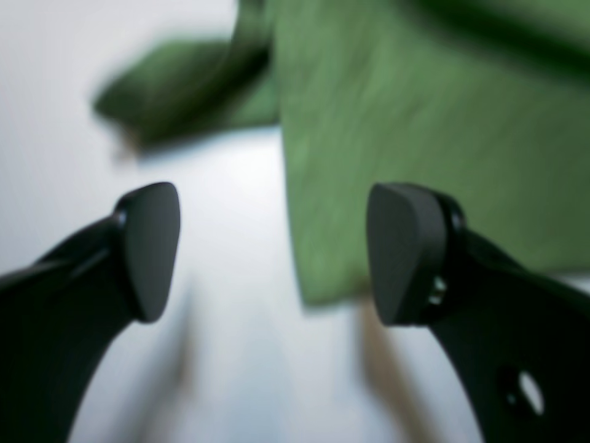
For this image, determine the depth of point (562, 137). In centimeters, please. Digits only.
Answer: 18.9
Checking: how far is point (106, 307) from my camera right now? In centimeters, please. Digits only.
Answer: 7.1
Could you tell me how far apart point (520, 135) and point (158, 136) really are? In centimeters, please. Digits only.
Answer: 19.9
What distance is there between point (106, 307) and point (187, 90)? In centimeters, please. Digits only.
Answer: 15.4
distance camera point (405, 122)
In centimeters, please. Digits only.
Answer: 19.2
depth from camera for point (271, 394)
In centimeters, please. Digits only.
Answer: 14.6
